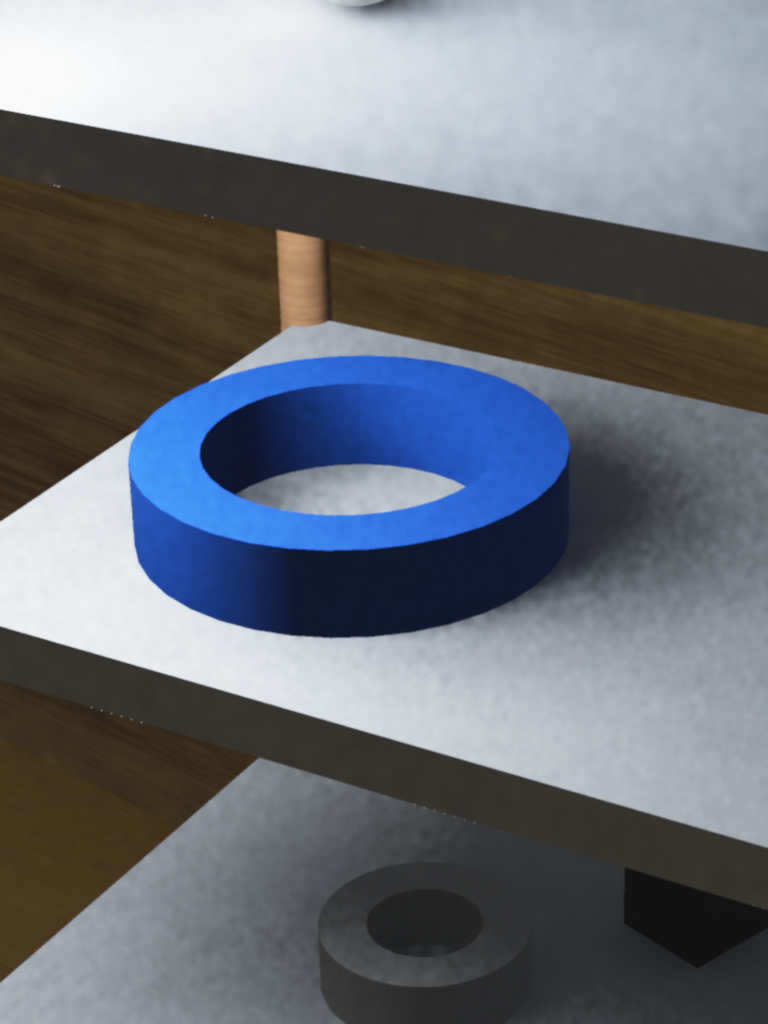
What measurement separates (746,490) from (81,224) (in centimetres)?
91.2

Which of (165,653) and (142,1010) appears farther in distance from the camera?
(142,1010)

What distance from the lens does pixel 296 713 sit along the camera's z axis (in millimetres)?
673

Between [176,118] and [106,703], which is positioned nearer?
[176,118]

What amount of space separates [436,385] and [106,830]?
663mm

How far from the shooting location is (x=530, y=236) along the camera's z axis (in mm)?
585

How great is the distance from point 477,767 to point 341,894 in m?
0.168

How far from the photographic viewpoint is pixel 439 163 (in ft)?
1.985

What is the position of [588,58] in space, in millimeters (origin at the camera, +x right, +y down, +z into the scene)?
(46, -103, 662)

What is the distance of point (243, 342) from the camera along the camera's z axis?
156.9 centimetres

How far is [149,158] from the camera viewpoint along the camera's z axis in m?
0.627

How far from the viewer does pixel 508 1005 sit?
2.575 ft

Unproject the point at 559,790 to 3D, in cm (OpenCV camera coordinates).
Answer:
(3.9, 6.1, 64.1)

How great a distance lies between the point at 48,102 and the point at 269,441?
0.505 ft

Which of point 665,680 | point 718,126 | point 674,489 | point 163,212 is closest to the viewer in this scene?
point 718,126

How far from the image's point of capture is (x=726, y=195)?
0.584 metres

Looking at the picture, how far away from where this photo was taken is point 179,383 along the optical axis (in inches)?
63.69

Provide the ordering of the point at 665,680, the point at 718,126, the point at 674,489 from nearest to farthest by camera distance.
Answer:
the point at 718,126 < the point at 665,680 < the point at 674,489

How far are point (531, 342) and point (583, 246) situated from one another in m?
0.847

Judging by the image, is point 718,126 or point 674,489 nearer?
point 718,126

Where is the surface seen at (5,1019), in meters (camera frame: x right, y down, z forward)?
(-0.103, 0.138, 0.793)

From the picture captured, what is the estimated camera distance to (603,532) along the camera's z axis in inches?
29.39

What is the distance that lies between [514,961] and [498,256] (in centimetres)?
25.7
